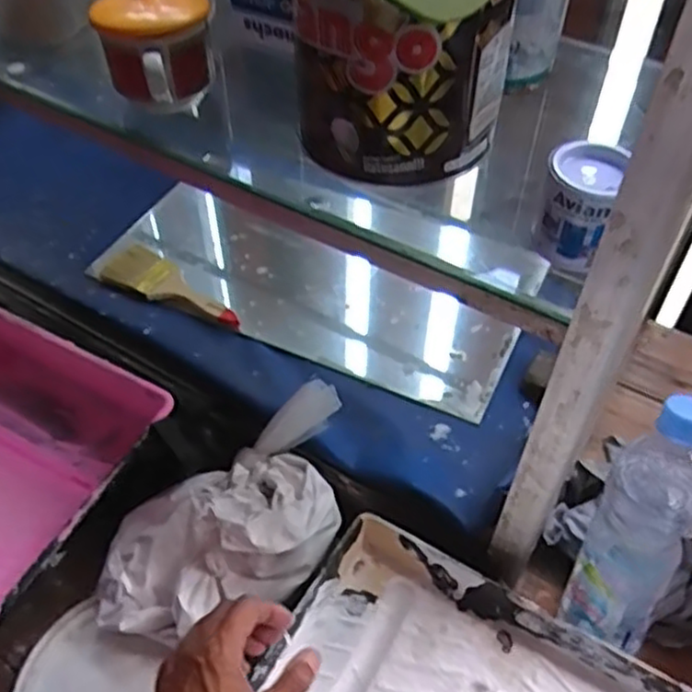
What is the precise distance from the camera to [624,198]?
316 mm

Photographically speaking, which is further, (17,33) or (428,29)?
(17,33)

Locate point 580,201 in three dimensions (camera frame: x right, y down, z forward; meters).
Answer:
(0.139, -0.086, 0.422)

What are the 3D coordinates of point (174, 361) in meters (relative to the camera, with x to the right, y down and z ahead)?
(-0.183, 0.016, 0.760)

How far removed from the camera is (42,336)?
77.2 centimetres

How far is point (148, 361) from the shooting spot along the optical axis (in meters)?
0.763

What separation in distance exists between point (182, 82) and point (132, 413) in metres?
0.334

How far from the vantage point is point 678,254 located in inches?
38.73

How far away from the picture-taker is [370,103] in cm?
46.4

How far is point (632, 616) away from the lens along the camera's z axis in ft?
1.790

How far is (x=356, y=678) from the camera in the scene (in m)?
0.563

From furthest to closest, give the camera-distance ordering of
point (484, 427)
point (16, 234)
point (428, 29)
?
point (16, 234) > point (484, 427) > point (428, 29)

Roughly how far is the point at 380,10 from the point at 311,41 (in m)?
0.062

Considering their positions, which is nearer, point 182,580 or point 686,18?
point 686,18

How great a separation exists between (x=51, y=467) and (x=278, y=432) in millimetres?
241

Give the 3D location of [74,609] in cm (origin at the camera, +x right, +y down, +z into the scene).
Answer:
(-23.7, 23.0, 62.2)

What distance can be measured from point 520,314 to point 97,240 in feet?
2.152

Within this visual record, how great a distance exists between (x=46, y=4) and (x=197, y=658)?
636 mm

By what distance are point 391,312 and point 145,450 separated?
68.2 cm

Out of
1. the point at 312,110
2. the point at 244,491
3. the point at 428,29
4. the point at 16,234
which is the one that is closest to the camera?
the point at 428,29

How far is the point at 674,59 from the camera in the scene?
0.875 feet

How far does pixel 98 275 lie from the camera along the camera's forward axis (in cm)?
85.7
